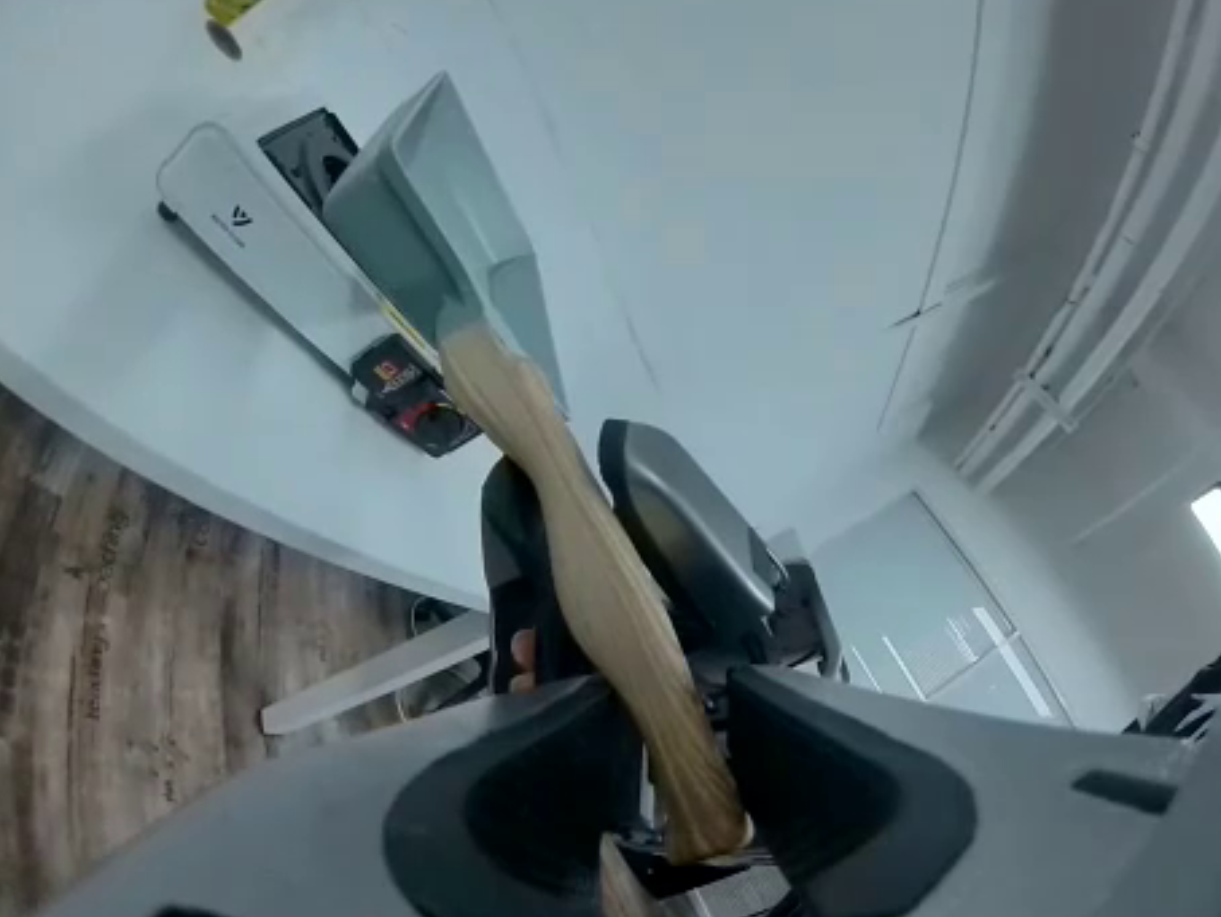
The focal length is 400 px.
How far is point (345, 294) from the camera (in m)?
0.235
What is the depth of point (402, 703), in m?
1.020
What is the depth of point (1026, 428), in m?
1.741
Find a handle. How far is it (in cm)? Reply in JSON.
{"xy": [603, 590], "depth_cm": 10.1}
